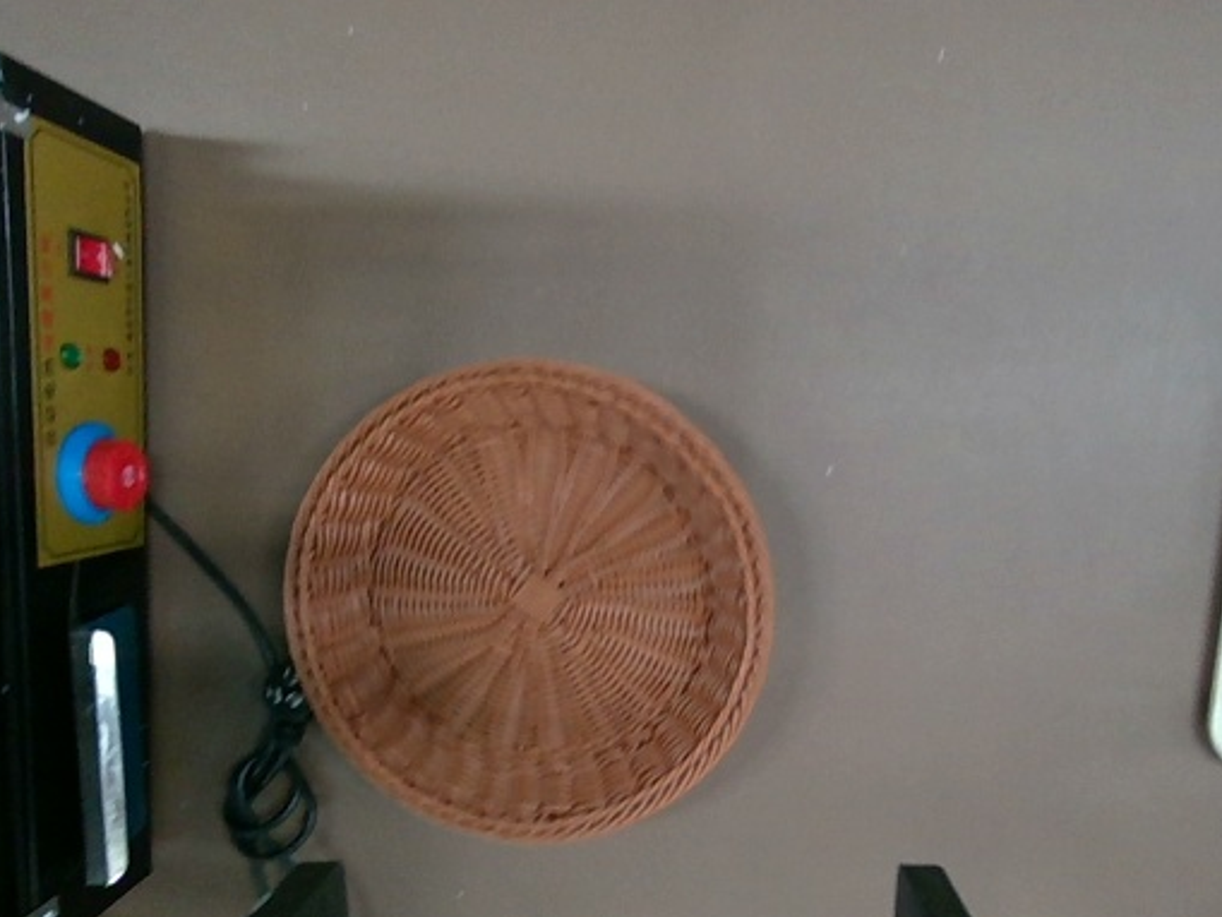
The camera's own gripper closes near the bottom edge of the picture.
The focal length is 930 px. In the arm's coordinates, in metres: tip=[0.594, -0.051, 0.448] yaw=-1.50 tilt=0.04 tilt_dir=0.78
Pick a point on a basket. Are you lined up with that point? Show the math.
Basket: pixel (529, 567)
Spot straight below the gripper: (691, 570)
Error right in the picture ≈ -0.103 m
Error up in the picture ≈ 0.002 m
Picture right, in the arm's axes = (cos(yaw), sin(yaw)) = (cos(-1.50), sin(-1.50)) = (0.071, -0.997)
Picture up, in the arm's axes = (-sin(yaw), cos(yaw)) = (0.997, 0.071)
Move = error right × picture right + error up × picture up = -0.103 × (0.071, -0.997) + 0.002 × (0.997, 0.071) = (-0.005, 0.103) m
Target = tip + move = (0.594, -0.051) + (-0.005, 0.103) = (0.589, 0.052) m
Length of the move = √((-0.005)² + 0.103²) = 0.103 m
Lined up (within 0.02 m)? 0.103 ≥ 0.02, so no
